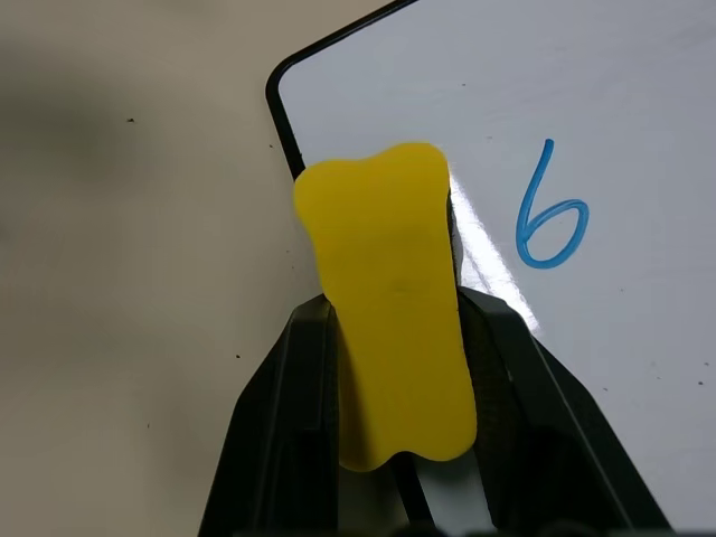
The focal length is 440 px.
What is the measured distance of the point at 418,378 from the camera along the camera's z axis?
0.083 meters

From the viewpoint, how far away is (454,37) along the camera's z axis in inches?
4.99

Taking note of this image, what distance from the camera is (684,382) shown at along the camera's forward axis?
9.2 centimetres

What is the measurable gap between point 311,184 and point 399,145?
20 mm

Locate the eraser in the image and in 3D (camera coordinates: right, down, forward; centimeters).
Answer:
(392, 302), at (0.8, 0.7, 8.6)

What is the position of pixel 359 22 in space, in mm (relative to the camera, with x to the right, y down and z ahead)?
(2, -77, 136)

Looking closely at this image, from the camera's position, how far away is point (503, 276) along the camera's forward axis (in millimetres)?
107

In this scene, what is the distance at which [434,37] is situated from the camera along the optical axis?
0.420ft

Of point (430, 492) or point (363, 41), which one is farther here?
point (363, 41)

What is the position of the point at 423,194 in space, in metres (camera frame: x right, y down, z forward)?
(0.014, -0.015, 0.091)

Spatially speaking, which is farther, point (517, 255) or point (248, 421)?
point (517, 255)

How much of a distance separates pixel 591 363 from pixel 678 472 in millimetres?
25

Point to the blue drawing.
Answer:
[552,212]

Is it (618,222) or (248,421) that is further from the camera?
(618,222)

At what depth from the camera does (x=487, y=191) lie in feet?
0.373

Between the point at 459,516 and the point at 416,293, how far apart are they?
0.048 m

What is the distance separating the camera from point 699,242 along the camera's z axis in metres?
0.099

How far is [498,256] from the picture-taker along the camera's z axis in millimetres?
109

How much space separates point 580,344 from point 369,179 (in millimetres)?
60
